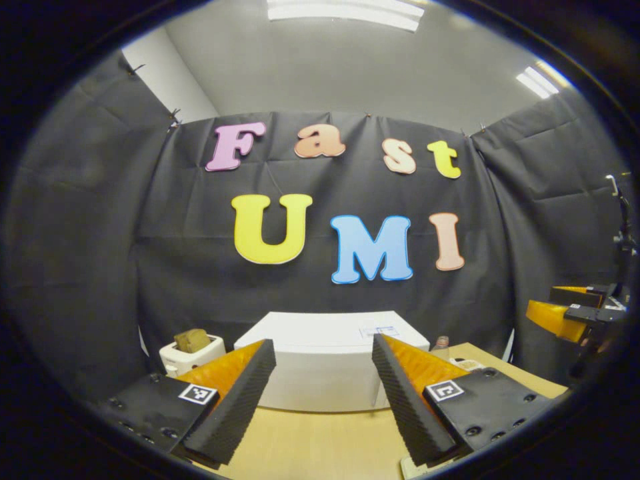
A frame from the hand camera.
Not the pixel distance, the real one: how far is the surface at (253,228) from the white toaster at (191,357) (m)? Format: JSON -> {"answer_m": 0.623}
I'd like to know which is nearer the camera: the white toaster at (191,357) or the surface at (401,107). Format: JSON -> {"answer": "white toaster at (191,357)"}
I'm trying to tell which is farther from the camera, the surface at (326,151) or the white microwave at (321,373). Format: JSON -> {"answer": "surface at (326,151)"}
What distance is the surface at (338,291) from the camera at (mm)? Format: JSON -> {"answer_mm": 866}
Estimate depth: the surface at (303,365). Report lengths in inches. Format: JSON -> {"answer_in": 14.4}
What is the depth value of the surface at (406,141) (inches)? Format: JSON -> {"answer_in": 38.2}
